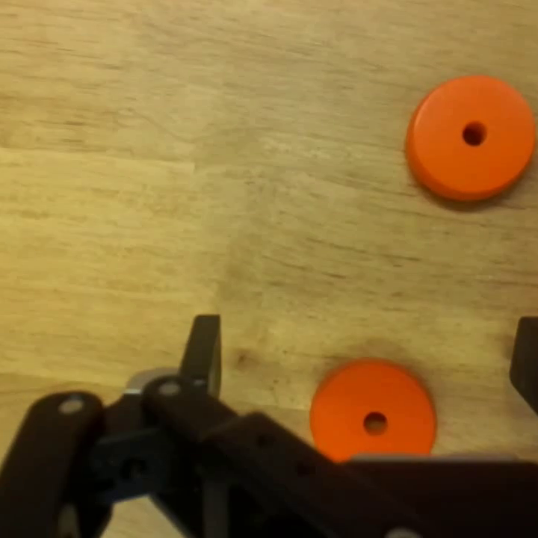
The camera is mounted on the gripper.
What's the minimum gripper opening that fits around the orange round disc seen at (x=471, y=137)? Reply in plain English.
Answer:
It's about 1.4 in across.
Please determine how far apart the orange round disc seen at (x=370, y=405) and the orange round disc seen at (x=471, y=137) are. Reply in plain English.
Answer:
~3.4 in
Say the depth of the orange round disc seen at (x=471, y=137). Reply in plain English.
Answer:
That's 6.5 in.
